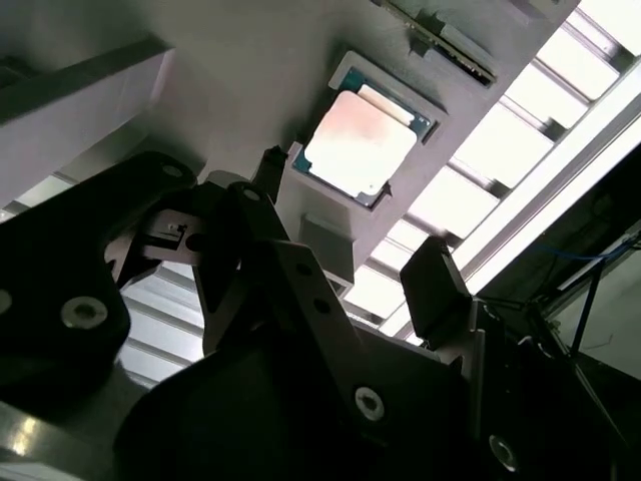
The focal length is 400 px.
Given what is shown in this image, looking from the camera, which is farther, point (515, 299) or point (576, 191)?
point (515, 299)

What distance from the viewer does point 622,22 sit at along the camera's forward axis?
6.86 inches

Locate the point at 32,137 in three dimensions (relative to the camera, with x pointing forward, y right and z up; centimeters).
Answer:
(10.4, -7.6, 2.6)

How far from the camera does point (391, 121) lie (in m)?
0.183

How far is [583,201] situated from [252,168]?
3.898 feet

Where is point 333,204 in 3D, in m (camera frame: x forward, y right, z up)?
(0.222, 0.008, 0.018)

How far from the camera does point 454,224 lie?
23.4 cm

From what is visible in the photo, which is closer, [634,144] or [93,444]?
[93,444]

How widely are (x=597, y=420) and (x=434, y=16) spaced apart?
158 millimetres

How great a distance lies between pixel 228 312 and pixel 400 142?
4.86 inches

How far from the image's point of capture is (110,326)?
0.062 meters

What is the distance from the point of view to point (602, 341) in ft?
4.125

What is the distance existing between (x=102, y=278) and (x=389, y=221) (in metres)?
0.176

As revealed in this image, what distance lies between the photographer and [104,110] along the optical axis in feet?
0.464

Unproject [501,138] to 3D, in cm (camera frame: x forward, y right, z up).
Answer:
(20.4, 9.4, 5.1)

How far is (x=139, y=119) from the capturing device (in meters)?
0.198

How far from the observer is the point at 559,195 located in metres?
0.219

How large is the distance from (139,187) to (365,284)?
0.619ft

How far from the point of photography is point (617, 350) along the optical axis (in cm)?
128.1

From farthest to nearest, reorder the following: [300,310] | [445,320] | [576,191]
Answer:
[576,191] → [445,320] → [300,310]

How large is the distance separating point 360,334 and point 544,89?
171 millimetres

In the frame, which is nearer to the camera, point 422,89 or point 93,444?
point 93,444

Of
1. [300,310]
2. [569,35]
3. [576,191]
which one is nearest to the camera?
[300,310]
